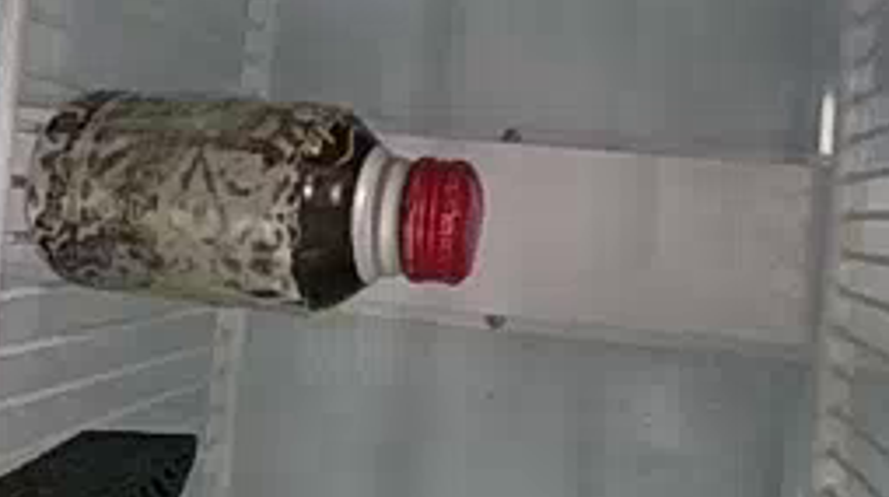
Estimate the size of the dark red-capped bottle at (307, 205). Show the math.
Physical size ≈ 12.9 cm
Edges: (29, 185), (480, 218)
Apparent size = √((480 - 29)² + (218 - 185)²) = 452 px
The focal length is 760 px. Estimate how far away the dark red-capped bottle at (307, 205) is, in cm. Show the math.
Depth = focal length · physical size / apparent size = 760 · 12.9 / 452 = 21.7 cm
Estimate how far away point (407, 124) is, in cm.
38.2
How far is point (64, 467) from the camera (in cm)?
14.1
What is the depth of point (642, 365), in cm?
36.4
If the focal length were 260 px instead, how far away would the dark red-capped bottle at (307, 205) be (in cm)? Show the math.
Depth = focal length · physical size / apparent size = 260 · 12.9 / 452 = 7.4 cm
